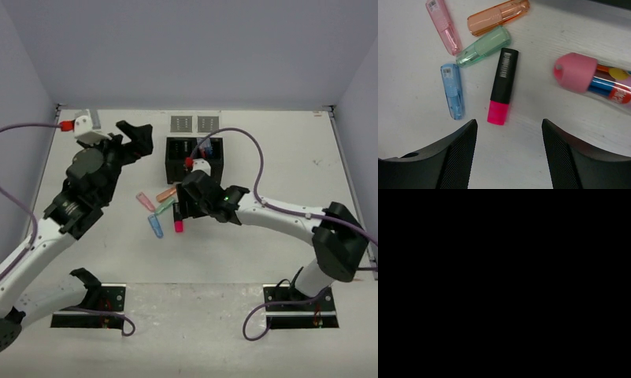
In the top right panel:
* **depth at the spot at pixel 489,158:** 26 cm
* **which nearer the spot at pixel 573,44 vs the spot at pixel 382,11:** the spot at pixel 573,44
* **estimated 3D distance, the bench @ 406,105 to the spot at pixel 573,44:** 28 cm
* **which nearer the bench @ 406,105 vs the spot at pixel 599,137:** the spot at pixel 599,137
* **the spot at pixel 555,134 observed depth:** 11 cm
* **the spot at pixel 565,176 depth value:** 9 cm
